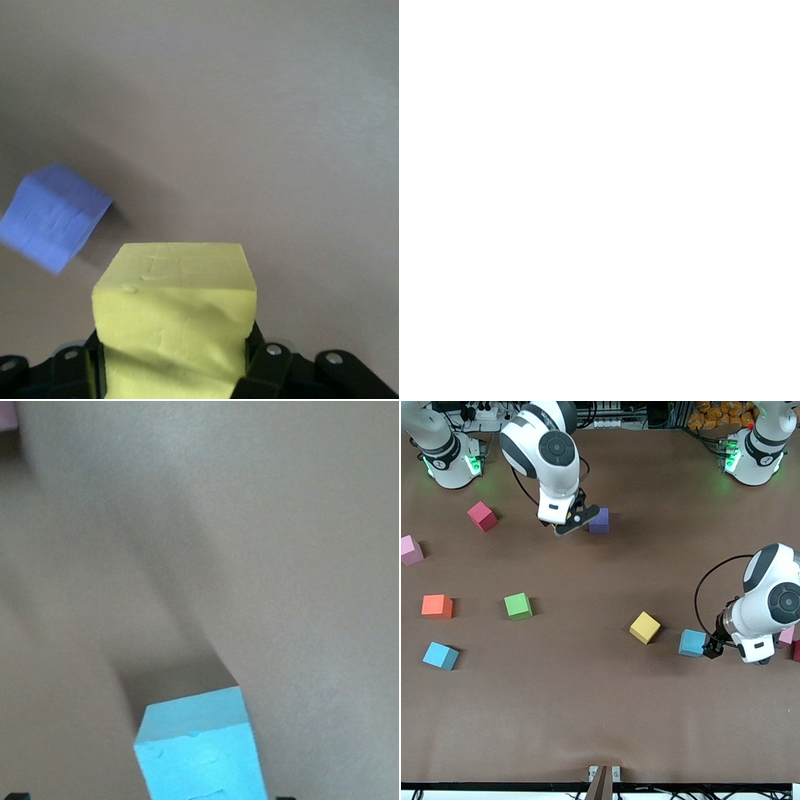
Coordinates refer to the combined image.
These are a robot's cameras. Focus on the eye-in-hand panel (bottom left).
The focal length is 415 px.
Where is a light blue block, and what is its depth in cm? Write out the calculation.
Pixel: (197, 764)
Opposite edges: (143, 777), (257, 751)
Size in the image = sqrt((257 - 143)^2 + (777 - 751)^2) = 117 px
Real size: about 6.2 cm
Distance from the camera = focal length * real size / size in the image = 415 * 6.2 / 117 = 22.0 cm
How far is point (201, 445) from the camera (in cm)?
22.7
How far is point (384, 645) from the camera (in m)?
0.251
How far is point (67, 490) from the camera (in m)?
0.238
